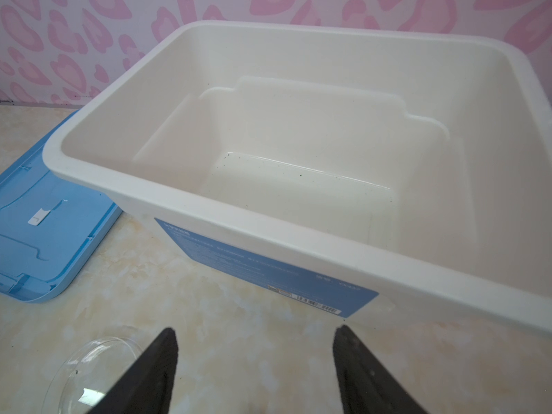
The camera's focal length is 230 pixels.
If you guide a person facing the camera toward the petri dish @ (99, 363) by clock directions, with 12 straight ahead, is it closer to 9 o'clock or 3 o'clock? 3 o'clock
For 'the gripper does not have the blue lid @ (19, 249) on its ___ side' to be inaccurate in the camera view, which word goes in the blank, right or left? Left
To put the petri dish @ (99, 363) dead centre, is aiming the camera a bit more to the right the correct fix? No
